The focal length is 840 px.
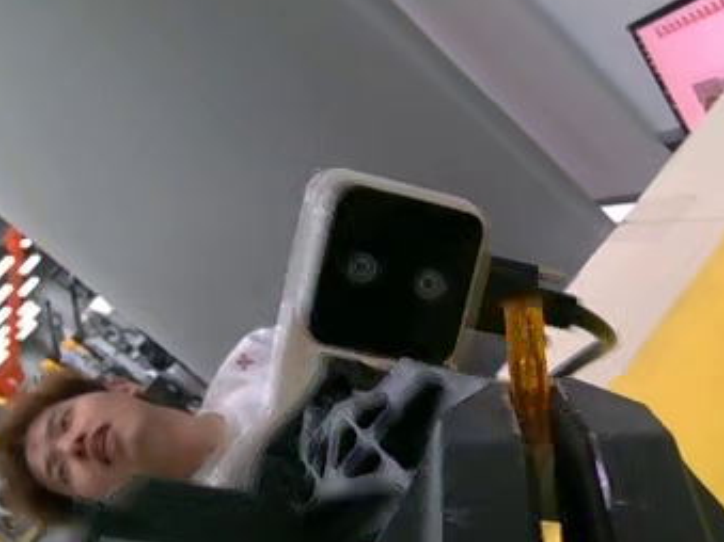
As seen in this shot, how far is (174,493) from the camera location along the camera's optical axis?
17.1 centimetres

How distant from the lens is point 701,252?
22.44 inches

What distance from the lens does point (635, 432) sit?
76 millimetres

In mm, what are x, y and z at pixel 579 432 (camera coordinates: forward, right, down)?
(78, 21, 15)

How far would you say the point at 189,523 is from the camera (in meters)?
0.166

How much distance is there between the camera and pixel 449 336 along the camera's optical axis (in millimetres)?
224

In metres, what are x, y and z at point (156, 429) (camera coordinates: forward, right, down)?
(0.973, -0.229, 0.181)

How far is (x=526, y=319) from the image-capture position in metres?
0.104

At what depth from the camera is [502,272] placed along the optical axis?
237 mm

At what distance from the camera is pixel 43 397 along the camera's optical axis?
1.008 meters

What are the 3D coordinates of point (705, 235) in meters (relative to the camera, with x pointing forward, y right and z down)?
(0.586, 0.247, -0.026)

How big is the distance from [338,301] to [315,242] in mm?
17

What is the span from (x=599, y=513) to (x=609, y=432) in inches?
0.44

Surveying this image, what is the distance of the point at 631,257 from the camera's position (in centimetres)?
67.2
